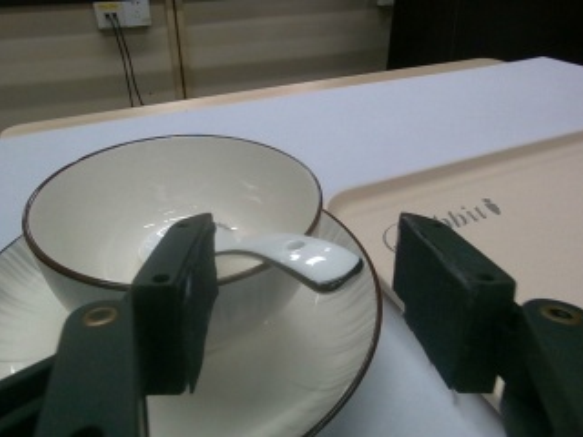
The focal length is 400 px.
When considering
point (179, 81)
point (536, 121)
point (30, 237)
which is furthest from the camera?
point (179, 81)

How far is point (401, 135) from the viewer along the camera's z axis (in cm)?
39.1

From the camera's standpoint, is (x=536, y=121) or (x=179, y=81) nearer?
(x=536, y=121)

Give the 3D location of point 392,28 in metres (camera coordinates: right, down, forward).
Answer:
(0.348, -0.661, 1.388)

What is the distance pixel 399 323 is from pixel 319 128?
24.5 cm

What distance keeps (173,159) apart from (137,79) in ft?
4.253

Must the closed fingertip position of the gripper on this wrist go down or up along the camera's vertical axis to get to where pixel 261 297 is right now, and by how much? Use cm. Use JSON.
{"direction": "down", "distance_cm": 2.0}

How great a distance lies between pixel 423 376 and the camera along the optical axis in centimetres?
17.9

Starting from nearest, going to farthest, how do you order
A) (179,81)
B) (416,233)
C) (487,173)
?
1. (416,233)
2. (487,173)
3. (179,81)

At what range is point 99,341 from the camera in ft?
0.199

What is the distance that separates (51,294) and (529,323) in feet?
0.666

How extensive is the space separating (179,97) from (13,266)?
4.477 ft

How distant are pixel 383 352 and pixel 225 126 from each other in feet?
0.926

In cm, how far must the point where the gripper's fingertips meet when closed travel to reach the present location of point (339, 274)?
1.5

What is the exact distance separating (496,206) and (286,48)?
4.776 feet

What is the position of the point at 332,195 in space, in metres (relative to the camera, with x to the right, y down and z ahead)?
(0.027, -0.016, 0.273)

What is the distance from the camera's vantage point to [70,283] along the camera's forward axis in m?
0.114

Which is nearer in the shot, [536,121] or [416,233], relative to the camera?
[416,233]

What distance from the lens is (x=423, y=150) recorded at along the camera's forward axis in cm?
36.5

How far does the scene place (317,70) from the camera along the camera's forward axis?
5.525ft

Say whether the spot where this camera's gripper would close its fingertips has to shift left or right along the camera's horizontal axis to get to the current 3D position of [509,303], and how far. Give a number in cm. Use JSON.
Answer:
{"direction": "right", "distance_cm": 3.6}

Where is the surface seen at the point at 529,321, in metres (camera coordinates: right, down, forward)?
(0.039, 0.017, 0.067)

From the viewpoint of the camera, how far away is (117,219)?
0.628 feet

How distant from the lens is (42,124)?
1.473ft

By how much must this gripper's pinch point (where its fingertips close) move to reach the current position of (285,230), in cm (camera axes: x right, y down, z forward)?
(-0.6, -0.2, 7.0)

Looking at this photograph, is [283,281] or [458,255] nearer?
[458,255]

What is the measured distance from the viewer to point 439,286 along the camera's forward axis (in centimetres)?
8.2
